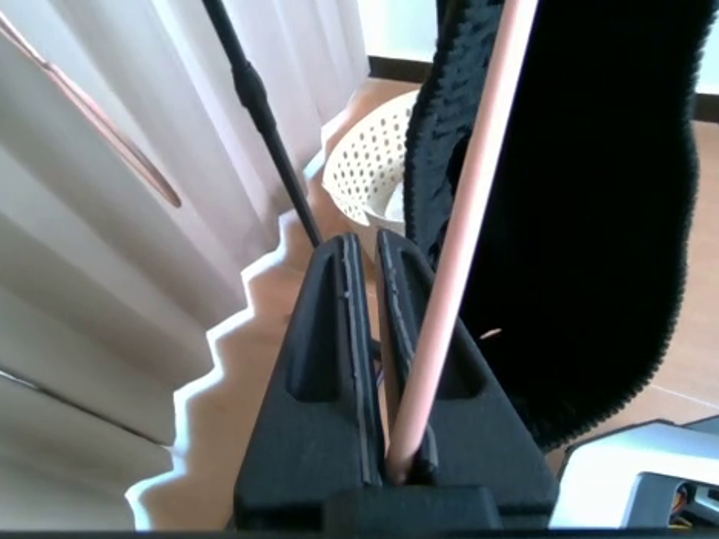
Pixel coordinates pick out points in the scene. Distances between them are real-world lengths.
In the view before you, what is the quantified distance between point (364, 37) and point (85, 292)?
1284 mm

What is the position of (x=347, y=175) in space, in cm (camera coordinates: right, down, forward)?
(-3.4, -24.3, 131.3)

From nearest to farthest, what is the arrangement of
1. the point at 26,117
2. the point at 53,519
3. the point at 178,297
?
the point at 26,117 < the point at 53,519 < the point at 178,297

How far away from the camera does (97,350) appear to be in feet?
3.562

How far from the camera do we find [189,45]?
1069 millimetres

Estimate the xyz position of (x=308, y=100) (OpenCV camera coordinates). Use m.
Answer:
(-0.162, -0.518, 1.537)

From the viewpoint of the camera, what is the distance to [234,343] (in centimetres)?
140.4

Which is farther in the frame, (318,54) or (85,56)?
(318,54)

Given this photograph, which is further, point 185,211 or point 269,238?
point 269,238

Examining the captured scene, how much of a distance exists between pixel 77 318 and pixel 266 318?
524mm

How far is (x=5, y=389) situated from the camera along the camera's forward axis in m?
0.833

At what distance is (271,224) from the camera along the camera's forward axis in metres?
1.555

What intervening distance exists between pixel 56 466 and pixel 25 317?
35.2 centimetres

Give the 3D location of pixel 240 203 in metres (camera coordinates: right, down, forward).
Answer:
(-0.338, -0.185, 1.396)

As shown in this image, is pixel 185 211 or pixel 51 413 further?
pixel 185 211

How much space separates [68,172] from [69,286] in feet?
0.723

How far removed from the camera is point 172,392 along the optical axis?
1.340 metres

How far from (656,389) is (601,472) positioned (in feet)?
1.319

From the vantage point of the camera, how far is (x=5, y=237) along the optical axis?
31.63 inches

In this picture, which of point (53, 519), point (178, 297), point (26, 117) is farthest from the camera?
point (178, 297)

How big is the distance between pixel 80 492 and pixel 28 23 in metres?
0.964

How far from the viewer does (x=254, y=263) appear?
5.011ft

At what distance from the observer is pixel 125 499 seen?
121.3cm
